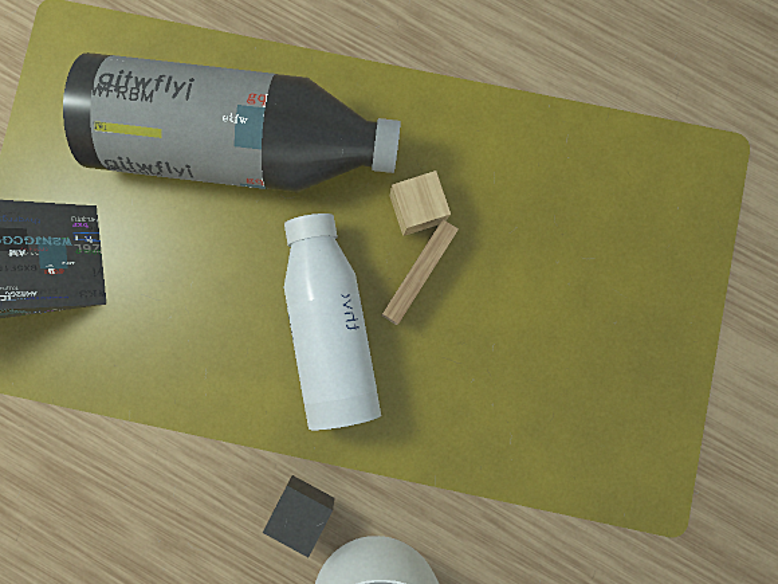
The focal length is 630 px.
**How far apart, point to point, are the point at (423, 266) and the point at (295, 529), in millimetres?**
168 millimetres

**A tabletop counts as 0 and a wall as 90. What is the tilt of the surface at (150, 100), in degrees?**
1 deg

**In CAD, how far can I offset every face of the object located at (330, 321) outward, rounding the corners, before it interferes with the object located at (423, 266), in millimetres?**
12 millimetres

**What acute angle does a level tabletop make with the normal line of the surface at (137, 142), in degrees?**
47 deg

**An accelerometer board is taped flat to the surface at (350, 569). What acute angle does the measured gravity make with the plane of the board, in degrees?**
1 deg

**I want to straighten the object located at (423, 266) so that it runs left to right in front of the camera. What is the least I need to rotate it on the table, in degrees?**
58 deg

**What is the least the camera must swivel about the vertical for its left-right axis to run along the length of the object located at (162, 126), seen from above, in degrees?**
7 deg

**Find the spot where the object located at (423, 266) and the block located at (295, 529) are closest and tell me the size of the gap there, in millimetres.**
112 millimetres

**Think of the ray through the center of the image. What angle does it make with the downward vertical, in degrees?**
6 deg

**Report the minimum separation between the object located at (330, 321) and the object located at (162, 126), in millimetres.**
16 millimetres

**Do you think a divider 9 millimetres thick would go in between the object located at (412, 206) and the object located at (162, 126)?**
No

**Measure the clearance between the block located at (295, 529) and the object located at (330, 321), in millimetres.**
33 millimetres

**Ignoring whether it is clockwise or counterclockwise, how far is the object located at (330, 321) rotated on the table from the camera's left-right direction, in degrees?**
79 deg

